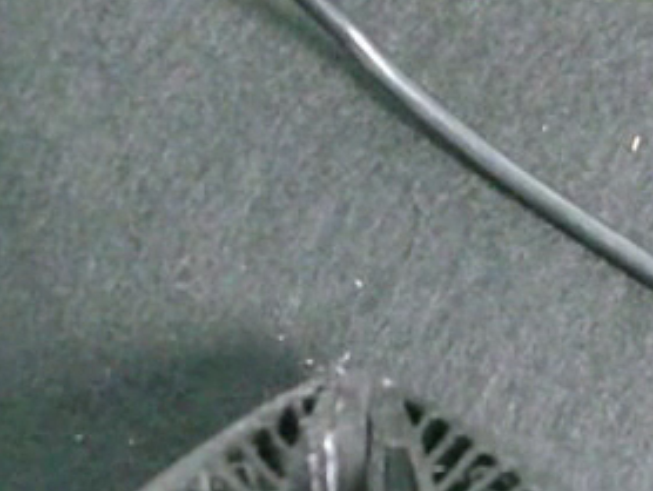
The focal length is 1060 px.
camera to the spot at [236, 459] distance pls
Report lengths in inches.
4.6 inches, roughly.
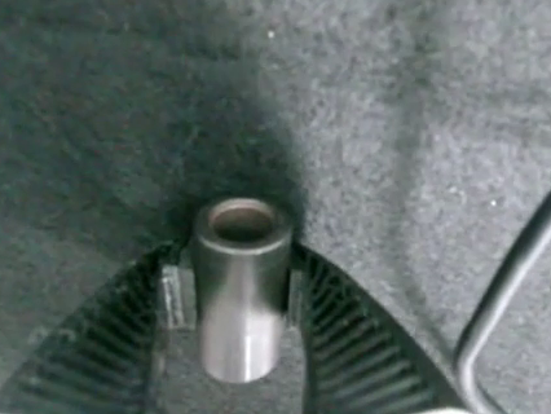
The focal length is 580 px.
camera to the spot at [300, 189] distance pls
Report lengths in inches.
5.6 inches, roughly.
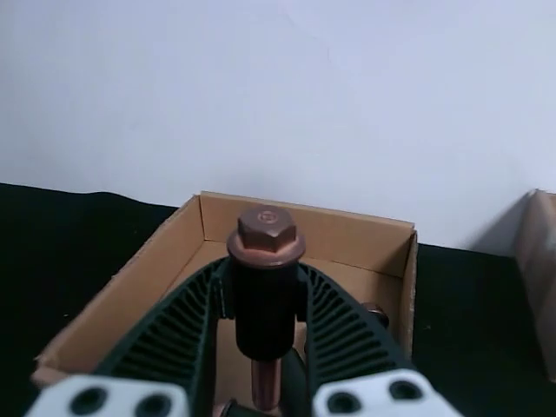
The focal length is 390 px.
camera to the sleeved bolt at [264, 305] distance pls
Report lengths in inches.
4.4 inches, roughly.
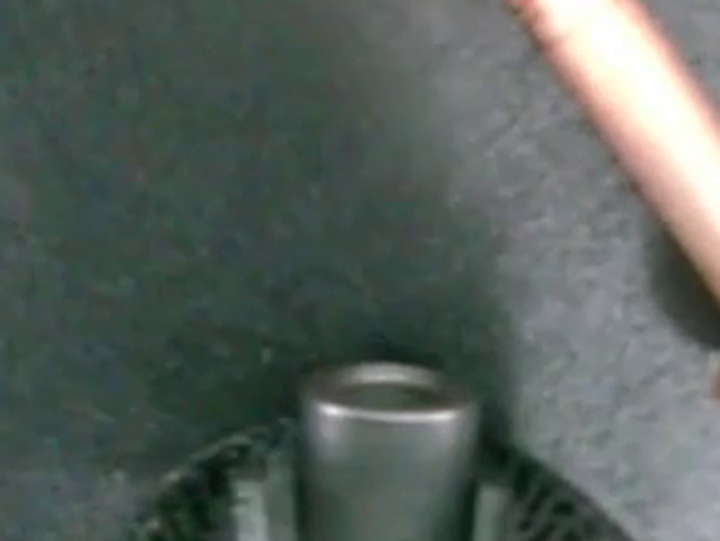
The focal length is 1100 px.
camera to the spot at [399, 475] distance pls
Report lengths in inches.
4.4 inches, roughly.
